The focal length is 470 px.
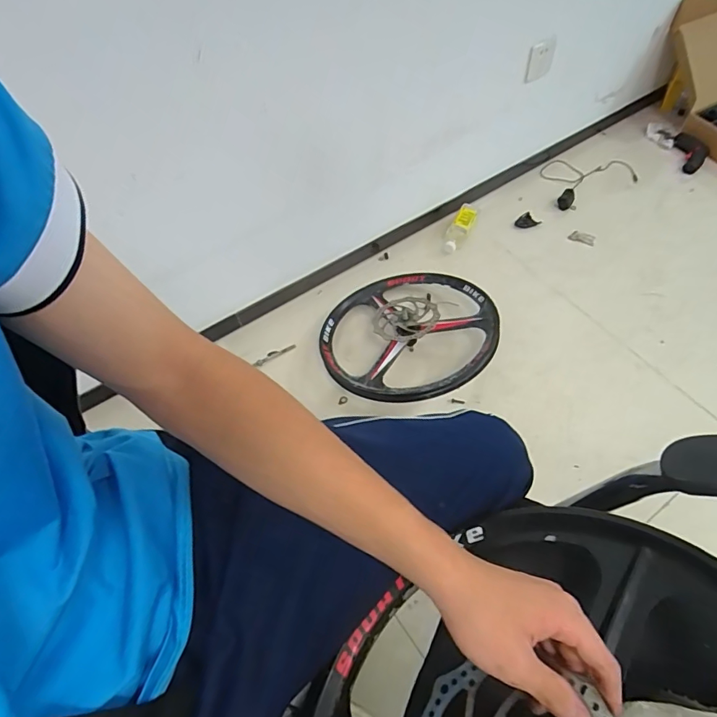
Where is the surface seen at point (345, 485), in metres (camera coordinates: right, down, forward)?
(-0.008, 0.089, 0.324)

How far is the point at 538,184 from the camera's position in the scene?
1.438m

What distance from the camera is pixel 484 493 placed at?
0.462 meters

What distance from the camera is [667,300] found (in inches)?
46.36

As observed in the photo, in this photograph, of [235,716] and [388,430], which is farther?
[388,430]

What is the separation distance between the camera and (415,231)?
137.1 centimetres

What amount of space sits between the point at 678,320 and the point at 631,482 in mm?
965

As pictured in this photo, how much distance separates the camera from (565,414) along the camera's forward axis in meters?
1.017

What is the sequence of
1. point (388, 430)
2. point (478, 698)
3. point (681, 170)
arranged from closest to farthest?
point (478, 698) → point (388, 430) → point (681, 170)

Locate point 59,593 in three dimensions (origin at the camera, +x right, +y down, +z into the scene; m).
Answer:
(-0.182, 0.144, 0.296)

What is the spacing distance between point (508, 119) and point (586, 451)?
952mm

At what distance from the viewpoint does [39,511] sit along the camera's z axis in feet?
0.964

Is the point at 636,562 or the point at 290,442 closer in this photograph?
the point at 290,442

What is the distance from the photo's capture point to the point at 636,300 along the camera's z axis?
3.923ft

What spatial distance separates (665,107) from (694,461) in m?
1.950

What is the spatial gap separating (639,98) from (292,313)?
1.522m

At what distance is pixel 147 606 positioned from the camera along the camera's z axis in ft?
1.162

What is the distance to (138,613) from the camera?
1.149 ft

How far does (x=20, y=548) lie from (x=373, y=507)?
213mm

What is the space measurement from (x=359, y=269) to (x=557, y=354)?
581 millimetres

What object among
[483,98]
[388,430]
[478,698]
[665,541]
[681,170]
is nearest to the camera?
[478,698]

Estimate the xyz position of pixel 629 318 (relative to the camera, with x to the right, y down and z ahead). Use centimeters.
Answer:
(69.9, -10.1, 116.2)
